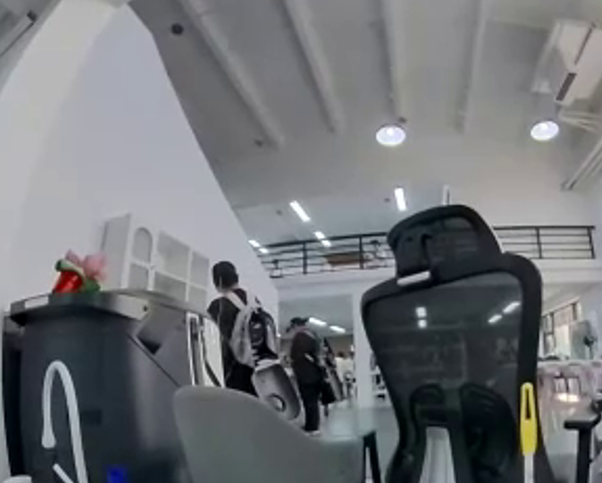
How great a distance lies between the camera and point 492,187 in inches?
215.89

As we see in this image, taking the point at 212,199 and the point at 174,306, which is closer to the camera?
the point at 174,306

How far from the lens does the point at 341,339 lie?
5544 mm

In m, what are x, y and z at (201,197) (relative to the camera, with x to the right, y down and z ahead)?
(-0.956, -0.433, 3.303)

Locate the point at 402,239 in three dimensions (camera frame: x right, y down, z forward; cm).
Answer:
(23.1, -1.1, 72.6)

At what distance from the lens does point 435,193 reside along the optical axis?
5839mm

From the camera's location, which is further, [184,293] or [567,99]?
[567,99]

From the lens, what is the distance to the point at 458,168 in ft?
18.744

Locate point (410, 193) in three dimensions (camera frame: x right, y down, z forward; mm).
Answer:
(2027, -995, 5988)

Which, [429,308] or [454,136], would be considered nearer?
[429,308]

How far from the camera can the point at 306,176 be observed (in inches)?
256.98

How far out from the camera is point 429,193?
587.7 centimetres

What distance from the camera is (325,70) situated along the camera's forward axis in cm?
532.1

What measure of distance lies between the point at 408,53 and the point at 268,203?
3680 millimetres

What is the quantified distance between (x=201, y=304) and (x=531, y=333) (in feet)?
9.080

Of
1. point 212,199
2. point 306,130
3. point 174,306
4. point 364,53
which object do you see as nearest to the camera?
point 174,306

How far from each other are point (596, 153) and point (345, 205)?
15.800 feet

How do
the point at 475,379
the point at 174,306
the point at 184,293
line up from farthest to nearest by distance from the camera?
the point at 184,293, the point at 174,306, the point at 475,379

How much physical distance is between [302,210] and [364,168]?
1.456 m

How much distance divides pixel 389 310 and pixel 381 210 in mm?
5677

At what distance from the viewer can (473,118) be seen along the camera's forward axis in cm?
544.0

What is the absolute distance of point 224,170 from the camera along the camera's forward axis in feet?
23.002

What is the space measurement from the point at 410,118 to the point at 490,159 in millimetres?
1730
